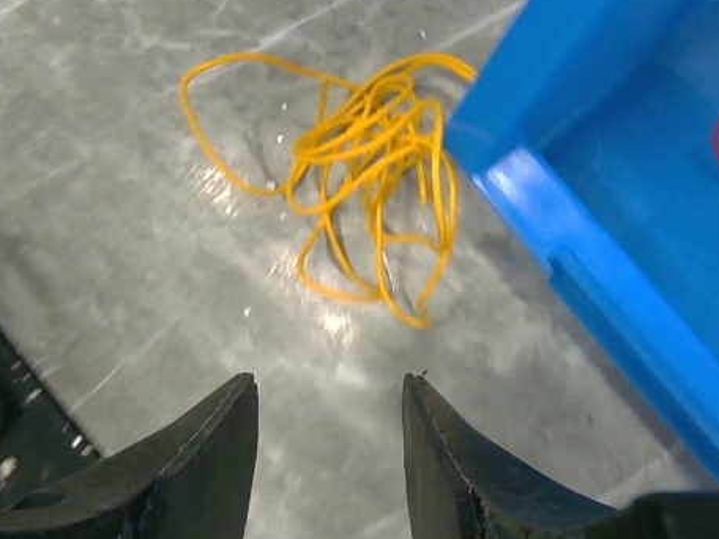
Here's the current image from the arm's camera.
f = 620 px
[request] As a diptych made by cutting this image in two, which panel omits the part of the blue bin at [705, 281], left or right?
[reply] left
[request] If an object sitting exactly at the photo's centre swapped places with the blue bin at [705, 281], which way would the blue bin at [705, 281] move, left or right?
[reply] left
